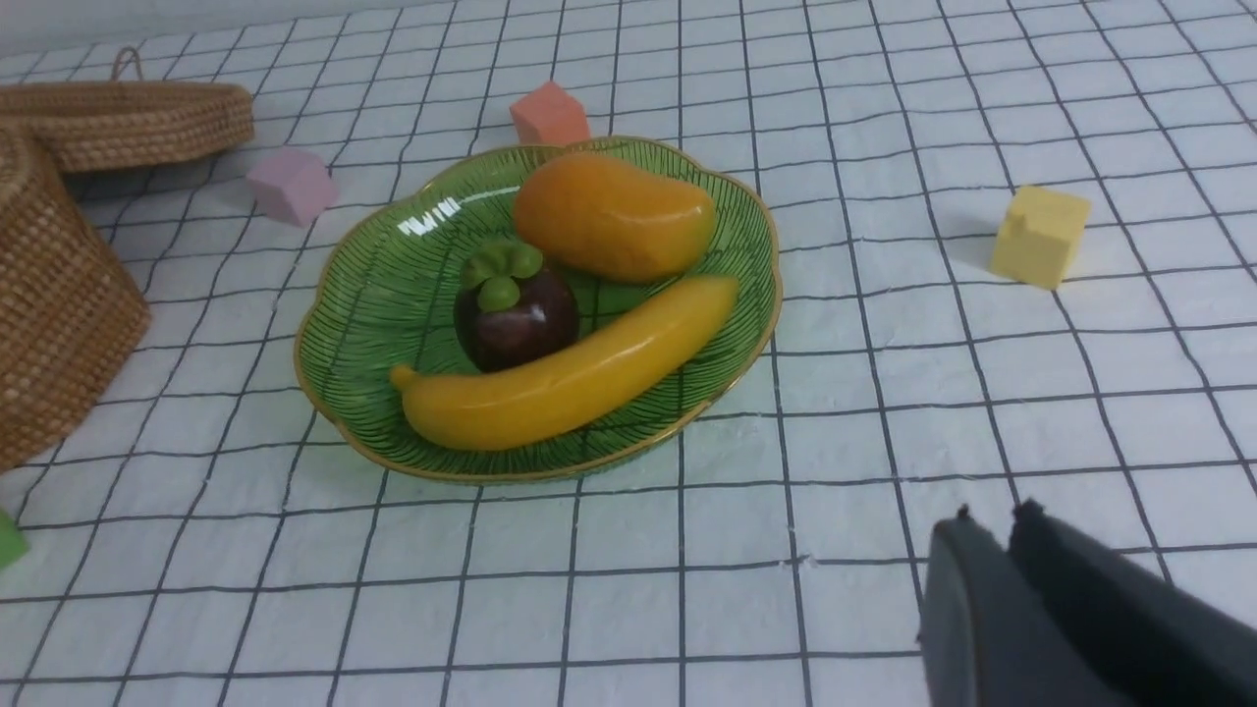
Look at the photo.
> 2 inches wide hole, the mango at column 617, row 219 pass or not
No
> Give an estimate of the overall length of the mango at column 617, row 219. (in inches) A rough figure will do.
~4 inches
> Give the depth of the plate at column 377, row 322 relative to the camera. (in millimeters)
~495 millimeters
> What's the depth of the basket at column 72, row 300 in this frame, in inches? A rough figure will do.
~19 inches
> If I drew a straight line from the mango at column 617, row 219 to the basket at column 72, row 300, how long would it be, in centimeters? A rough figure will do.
~30 centimeters
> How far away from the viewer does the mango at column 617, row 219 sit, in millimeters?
~455 millimeters
